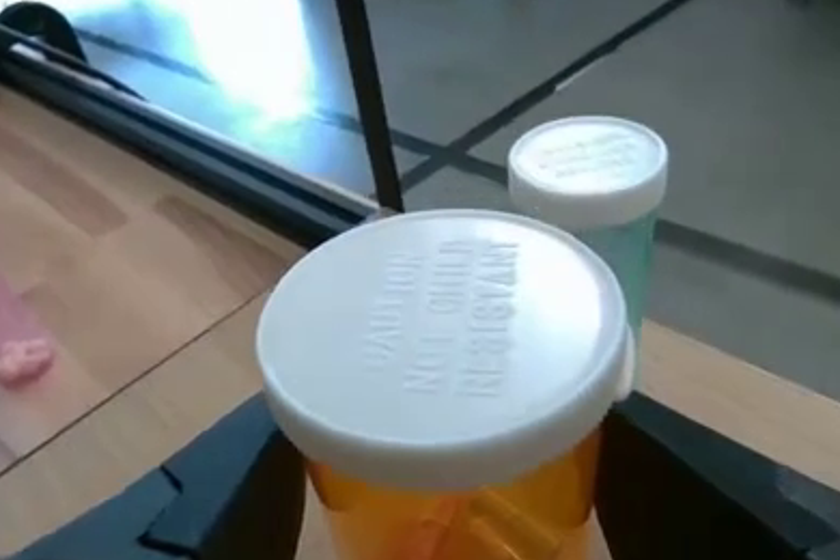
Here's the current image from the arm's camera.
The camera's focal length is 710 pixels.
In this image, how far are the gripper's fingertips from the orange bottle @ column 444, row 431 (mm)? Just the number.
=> 39
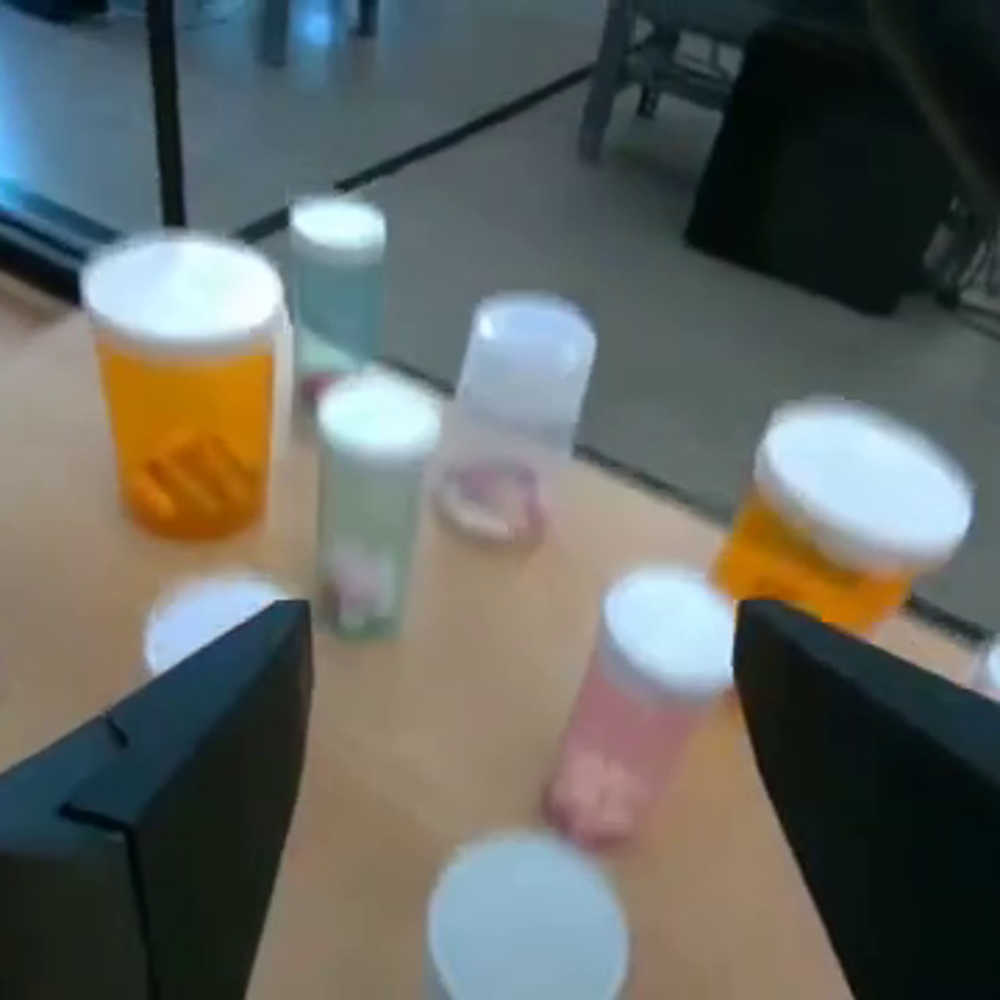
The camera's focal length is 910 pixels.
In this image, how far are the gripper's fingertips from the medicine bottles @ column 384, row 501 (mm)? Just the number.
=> 91
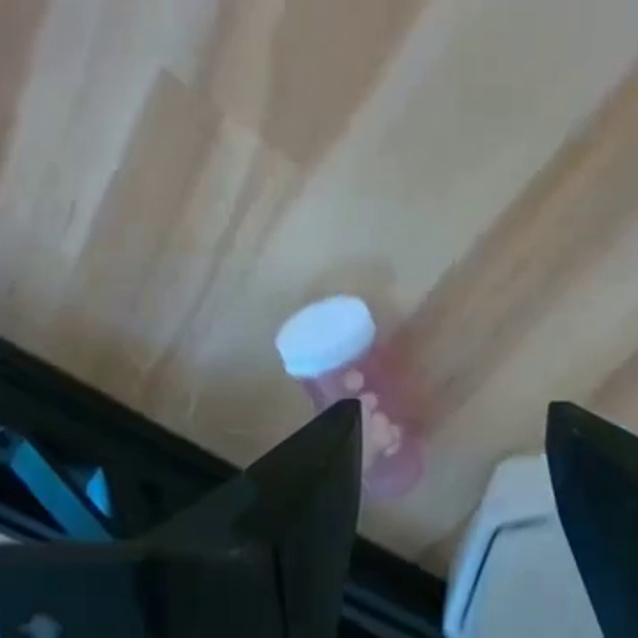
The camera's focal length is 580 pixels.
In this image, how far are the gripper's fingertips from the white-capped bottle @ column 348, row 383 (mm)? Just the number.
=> 88
